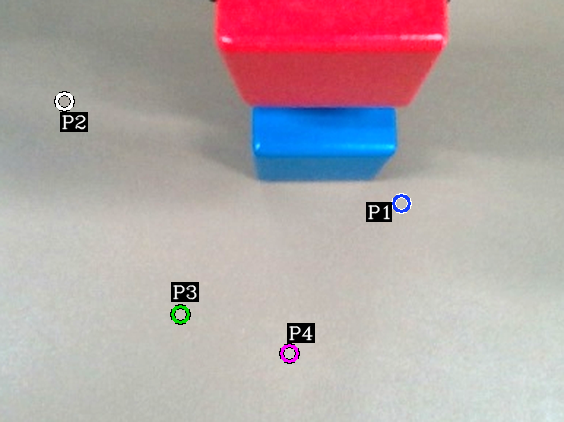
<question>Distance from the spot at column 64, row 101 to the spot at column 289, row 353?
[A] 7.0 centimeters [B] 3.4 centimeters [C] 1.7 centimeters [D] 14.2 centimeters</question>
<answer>D</answer>
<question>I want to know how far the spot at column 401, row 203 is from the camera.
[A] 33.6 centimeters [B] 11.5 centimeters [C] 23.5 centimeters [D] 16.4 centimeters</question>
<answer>C</answer>
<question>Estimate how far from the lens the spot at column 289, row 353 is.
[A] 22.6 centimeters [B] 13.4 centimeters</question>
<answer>A</answer>
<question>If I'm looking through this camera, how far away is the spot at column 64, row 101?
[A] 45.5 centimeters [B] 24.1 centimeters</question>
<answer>B</answer>
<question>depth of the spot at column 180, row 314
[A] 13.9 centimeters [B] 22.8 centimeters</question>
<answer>B</answer>
